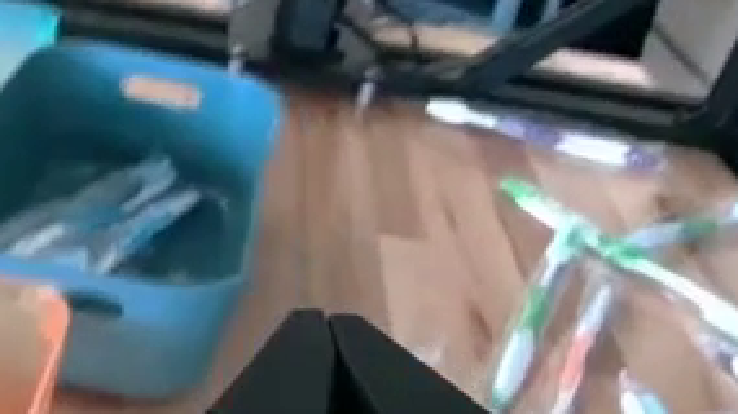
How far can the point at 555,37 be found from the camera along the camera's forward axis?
2.259 feet

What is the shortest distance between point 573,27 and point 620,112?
9.5 centimetres

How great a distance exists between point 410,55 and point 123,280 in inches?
17.93

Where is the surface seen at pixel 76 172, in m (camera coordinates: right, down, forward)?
(-0.174, -0.021, 0.480)

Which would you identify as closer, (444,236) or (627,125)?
(444,236)

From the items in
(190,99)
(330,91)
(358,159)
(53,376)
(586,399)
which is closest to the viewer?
(53,376)

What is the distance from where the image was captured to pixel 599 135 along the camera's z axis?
2.320ft

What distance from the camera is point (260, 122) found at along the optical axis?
474 mm

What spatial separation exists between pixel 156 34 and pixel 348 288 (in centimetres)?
30.7

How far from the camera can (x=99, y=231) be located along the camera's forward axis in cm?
39.7

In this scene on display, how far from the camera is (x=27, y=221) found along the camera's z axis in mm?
375

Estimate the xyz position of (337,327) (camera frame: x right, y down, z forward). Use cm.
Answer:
(-0.4, 1.4, 10.0)

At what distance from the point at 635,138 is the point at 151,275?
463 millimetres

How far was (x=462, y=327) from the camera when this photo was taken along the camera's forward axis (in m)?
0.47

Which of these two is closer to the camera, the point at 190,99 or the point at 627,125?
the point at 190,99

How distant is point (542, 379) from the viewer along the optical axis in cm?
45.0

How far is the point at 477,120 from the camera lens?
68.4 cm

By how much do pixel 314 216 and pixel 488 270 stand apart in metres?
0.11

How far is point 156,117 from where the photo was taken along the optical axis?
1.597 feet

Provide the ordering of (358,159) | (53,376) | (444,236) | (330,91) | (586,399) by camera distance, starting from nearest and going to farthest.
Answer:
(53,376) → (586,399) → (444,236) → (358,159) → (330,91)

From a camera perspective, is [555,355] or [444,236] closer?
[555,355]

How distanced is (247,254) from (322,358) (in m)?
0.29

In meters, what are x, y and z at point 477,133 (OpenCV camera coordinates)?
(0.083, -0.058, 0.681)
